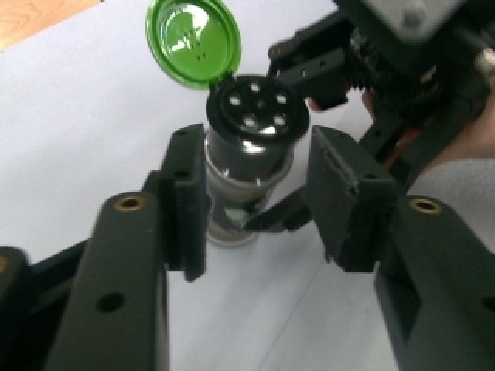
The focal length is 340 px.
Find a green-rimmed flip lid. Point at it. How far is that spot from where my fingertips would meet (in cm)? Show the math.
Where the fingertips would meet: pixel (251, 171), depth: about 10.8 cm
Green-rimmed flip lid: pixel (194, 39), depth: about 13.6 cm
Forward = object depth - fingertip depth = 13.6 - 10.8 = 2.8 cm
Right of the fingertips: about -2.2 cm
Down from the fingertips: about -5.5 cm
Total distance = sqrt(forward^2 + right^2 + down^2) = sqrt(2.8^2 + (-2.2)^2 + (-5.5)^2) = 6.6 cm
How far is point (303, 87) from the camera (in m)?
0.174
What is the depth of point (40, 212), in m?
0.203
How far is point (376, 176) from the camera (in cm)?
8.3
